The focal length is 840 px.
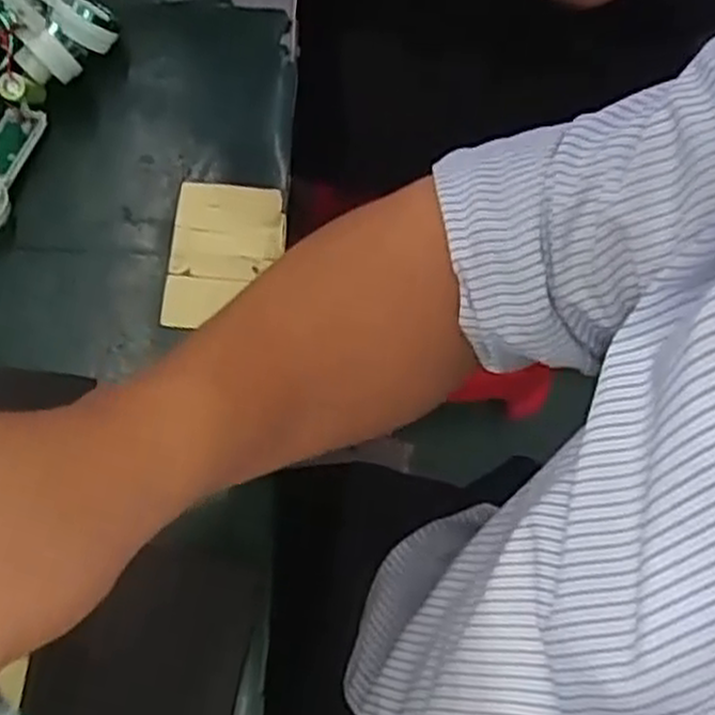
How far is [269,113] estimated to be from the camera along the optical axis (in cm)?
49.3

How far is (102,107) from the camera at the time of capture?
1.577 ft

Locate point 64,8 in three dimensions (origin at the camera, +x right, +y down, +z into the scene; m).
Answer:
(-0.165, -0.197, 0.456)

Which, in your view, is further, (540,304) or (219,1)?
(219,1)

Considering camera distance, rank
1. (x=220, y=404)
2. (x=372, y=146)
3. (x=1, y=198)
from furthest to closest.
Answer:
(x=372, y=146)
(x=1, y=198)
(x=220, y=404)

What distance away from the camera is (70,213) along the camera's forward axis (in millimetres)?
444

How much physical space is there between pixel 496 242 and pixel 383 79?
1.941ft

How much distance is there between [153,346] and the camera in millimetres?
415

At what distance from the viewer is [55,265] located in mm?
436

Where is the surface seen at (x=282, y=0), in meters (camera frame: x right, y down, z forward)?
(-0.048, -0.230, 0.533)

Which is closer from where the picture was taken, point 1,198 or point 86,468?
point 86,468

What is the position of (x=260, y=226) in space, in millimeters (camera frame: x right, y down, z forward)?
(-53, -72, 454)

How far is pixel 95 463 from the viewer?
24.0 centimetres

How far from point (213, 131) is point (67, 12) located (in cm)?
10.5

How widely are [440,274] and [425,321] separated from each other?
0.020m

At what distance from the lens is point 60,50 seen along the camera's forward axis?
440 millimetres

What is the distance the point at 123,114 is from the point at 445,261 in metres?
0.241

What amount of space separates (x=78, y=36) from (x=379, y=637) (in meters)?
0.394

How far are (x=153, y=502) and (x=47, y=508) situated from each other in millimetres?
33

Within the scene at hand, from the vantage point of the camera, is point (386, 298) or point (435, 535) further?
point (435, 535)

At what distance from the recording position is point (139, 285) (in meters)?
0.430

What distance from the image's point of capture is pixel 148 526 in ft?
0.816

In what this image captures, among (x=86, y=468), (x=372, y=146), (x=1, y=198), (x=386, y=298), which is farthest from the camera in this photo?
(x=372, y=146)
